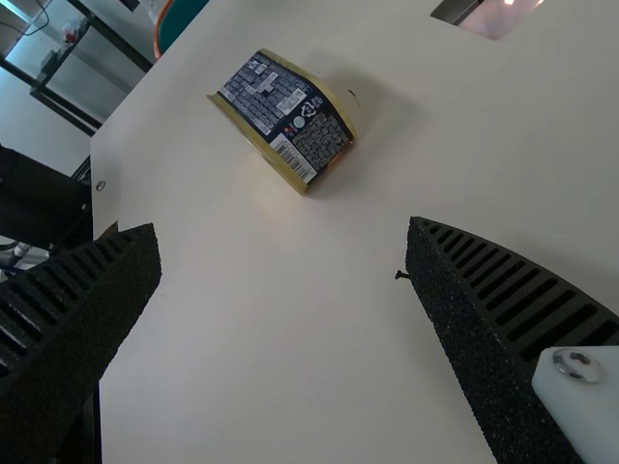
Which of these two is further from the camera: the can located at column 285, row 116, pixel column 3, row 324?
the can located at column 285, row 116
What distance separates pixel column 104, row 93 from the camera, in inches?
111 in
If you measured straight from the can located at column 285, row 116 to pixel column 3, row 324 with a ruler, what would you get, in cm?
16 cm
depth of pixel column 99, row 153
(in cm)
53 cm
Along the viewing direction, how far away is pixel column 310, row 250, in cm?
22 cm
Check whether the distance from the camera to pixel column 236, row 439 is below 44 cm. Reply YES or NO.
YES
